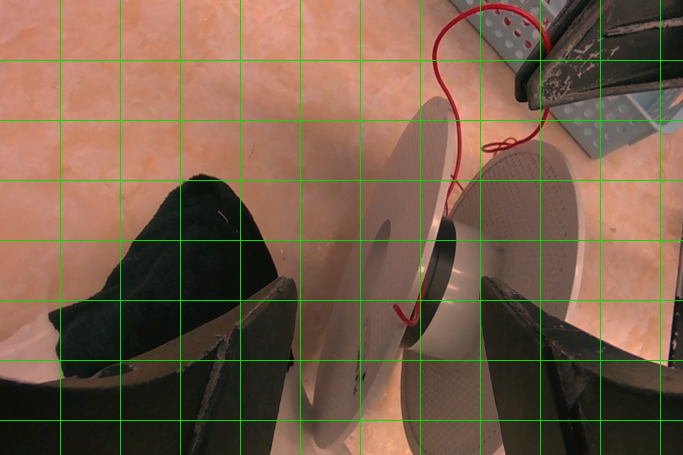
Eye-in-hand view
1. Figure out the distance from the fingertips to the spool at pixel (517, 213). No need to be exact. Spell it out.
Twelve centimetres
